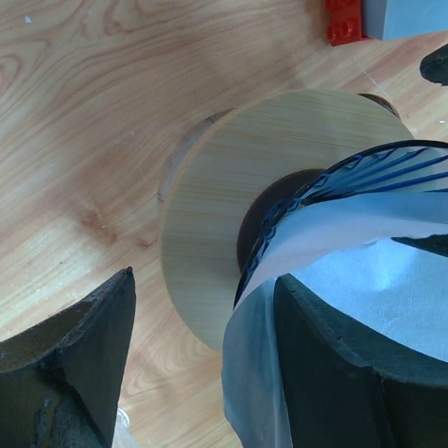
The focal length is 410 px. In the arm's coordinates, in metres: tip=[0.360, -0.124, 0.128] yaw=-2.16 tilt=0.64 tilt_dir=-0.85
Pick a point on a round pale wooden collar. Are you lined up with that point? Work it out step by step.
Round pale wooden collar: pixel (225, 199)
Going straight down, the gripper lands at: (199, 269)
Error right in the image ~ 0.010 m
Error up in the image ~ 0.027 m
Image right, in the arm's axes = (cos(yaw), sin(yaw)) = (cos(-2.16), sin(-2.16)) = (-0.556, -0.831)
Image up, in the arm's axes = (-sin(yaw), cos(yaw)) = (0.831, -0.556)
Move = error right * image right + error up * image up = 0.010 * (-0.556, -0.831) + 0.027 * (0.831, -0.556) = (0.017, -0.023) m
New position = tip + move = (0.360, -0.124) + (0.017, -0.023) = (0.377, -0.147) m
Distance to move = sqrt(0.017**2 + (-0.023)**2) = 0.029 m
Lined up (within 0.02 m)? 0.029 >= 0.02, so no
